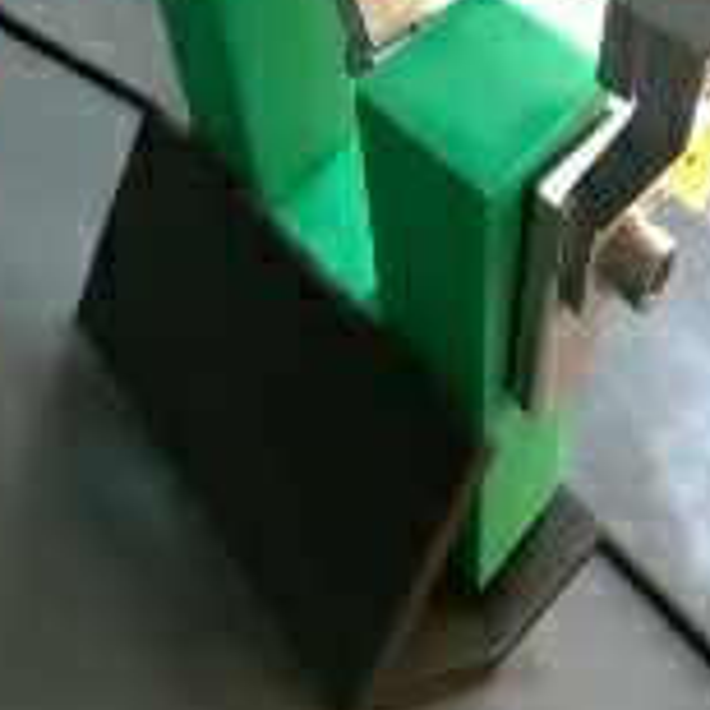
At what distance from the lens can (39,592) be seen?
0.387 ft

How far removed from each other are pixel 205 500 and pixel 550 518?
0.09m

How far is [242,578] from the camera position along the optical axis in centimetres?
15.1

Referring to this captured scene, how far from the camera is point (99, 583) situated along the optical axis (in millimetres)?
127

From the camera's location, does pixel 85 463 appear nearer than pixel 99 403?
Yes

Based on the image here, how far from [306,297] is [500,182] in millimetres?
55

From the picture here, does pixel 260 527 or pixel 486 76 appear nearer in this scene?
pixel 486 76

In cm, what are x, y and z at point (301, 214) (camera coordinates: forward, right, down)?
(17.5, -1.2, -2.4)

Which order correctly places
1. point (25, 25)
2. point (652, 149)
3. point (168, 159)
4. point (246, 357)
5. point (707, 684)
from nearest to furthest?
point (652, 149)
point (246, 357)
point (168, 159)
point (707, 684)
point (25, 25)

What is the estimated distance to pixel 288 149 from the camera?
0.18 meters

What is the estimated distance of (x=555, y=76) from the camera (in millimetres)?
117

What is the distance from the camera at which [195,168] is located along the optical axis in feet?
0.58

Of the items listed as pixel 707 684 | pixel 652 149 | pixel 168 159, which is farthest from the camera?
pixel 707 684

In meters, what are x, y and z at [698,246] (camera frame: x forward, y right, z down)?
(0.435, 0.213, -0.051)

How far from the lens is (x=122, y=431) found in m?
0.17

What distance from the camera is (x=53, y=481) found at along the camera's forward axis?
14.2 centimetres

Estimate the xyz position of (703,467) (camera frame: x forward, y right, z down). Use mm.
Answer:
(346, 176, 42)

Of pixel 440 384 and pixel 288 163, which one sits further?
pixel 288 163

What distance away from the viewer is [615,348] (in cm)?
39.7

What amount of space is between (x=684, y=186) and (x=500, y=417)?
45.5 centimetres

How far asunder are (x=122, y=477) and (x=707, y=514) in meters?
0.28

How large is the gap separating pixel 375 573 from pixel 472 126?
2.41 inches

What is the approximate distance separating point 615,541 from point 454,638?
0.639 feet
